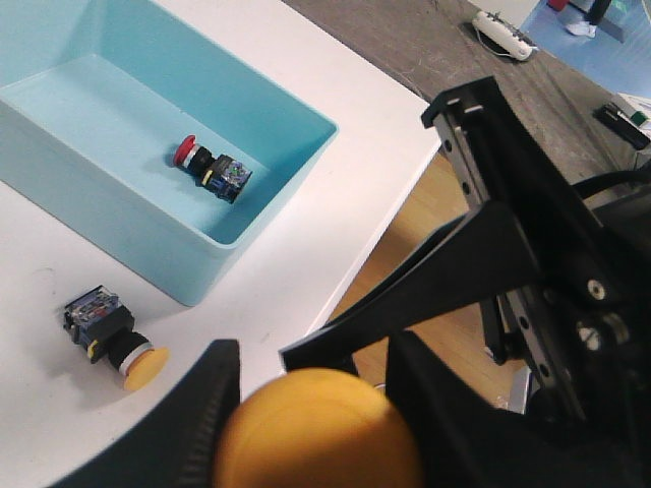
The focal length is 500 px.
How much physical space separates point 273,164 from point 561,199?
0.47 m

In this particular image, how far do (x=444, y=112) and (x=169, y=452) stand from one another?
14.3 cm

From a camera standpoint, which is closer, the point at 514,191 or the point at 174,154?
the point at 514,191

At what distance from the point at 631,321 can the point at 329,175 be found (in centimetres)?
51.4

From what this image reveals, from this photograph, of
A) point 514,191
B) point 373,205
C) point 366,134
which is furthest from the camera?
point 366,134

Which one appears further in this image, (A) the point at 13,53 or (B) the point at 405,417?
(A) the point at 13,53

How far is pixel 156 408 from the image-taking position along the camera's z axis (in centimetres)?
8.0

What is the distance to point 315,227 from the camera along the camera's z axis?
0.57m

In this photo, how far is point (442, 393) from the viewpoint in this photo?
0.08m

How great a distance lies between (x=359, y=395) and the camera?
8.9cm

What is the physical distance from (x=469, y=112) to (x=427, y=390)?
0.11 meters

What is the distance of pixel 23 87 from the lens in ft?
1.65

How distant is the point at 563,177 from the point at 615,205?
0.02 meters

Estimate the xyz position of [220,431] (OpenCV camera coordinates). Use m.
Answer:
(-0.018, 0.036, 0.087)

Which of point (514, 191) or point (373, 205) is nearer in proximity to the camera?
point (514, 191)

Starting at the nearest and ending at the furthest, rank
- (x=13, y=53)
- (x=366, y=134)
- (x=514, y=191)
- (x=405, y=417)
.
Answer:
(x=405, y=417) → (x=514, y=191) → (x=13, y=53) → (x=366, y=134)

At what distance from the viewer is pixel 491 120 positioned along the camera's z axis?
0.550 feet

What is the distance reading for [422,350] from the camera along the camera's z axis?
0.10 metres

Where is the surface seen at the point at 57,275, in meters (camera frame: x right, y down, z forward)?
(-0.217, 0.043, 0.407)

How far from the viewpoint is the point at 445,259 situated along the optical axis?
16.2cm

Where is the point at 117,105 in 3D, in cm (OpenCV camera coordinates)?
(-22.7, -12.7, 54.7)

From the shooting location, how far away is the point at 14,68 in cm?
49.0

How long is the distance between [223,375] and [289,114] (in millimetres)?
496
